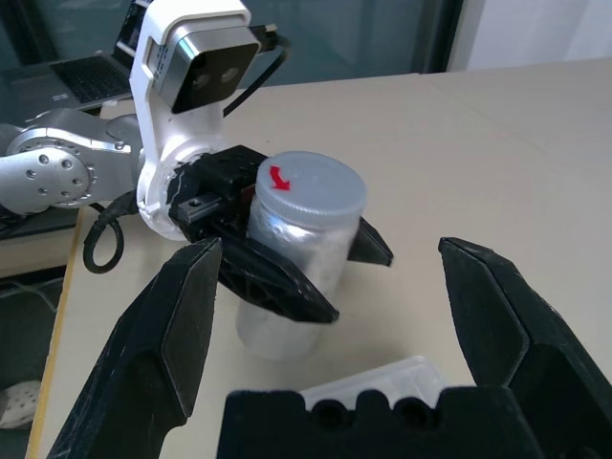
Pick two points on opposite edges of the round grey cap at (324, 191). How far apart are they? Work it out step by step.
Real size ≈ 5.1 cm
Edge pixels: (256, 178), (365, 200)
Apparent size = √((365 - 256)² + (200 - 178)²) = 111 px
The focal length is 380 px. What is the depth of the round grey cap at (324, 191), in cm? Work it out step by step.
Depth = focal length · real size / apparent size = 380 · 5.1 / 111 = 17.5 cm
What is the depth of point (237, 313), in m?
0.288
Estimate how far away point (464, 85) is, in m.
0.795
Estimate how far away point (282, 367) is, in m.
0.257
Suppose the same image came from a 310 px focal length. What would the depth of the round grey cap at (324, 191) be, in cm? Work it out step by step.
Depth = focal length · real size / apparent size = 310 · 5.1 / 111 = 14.2 cm
